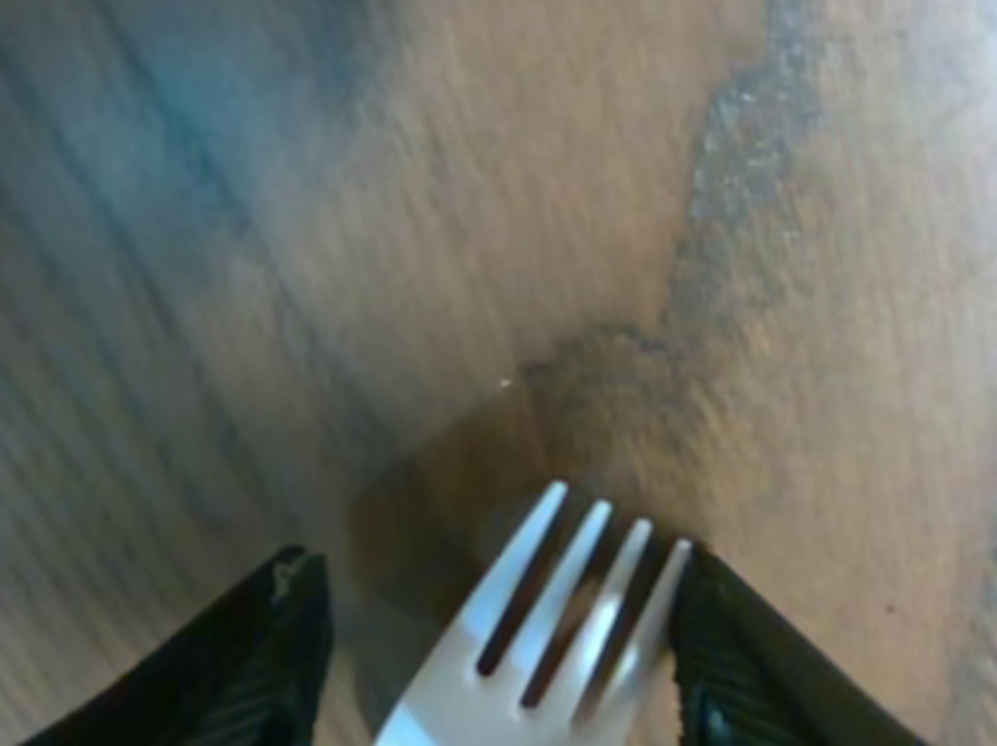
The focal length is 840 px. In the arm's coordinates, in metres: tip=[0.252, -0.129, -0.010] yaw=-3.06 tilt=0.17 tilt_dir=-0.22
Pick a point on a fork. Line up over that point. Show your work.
Fork: pixel (463, 731)
Spot straight below the gripper: (491, 621)
Gap right in the picture ≈ -0.001 m
Gap up in the picture ≈ -0.003 m
Picture right, in the arm's axes = (cos(yaw), sin(yaw)) = (cos(-3.06), sin(-3.06)) = (-0.997, -0.082)
Picture up, in the arm's axes = (-sin(yaw), cos(yaw)) = (0.082, -0.997)
Move = gap right × picture right + gap up × picture up = -0.001 × (-0.997, -0.082) + (-0.003) × (0.082, -0.997) = (0.001, 0.003) m
Target = tip + move = (0.252, -0.129) + (0.001, 0.003) = (0.253, -0.126) m
Distance to move = √(0.001² + 0.003²) = 0.003 m
Lined up before moving (within 0.02 m)? 0.003 < 0.02, so yes
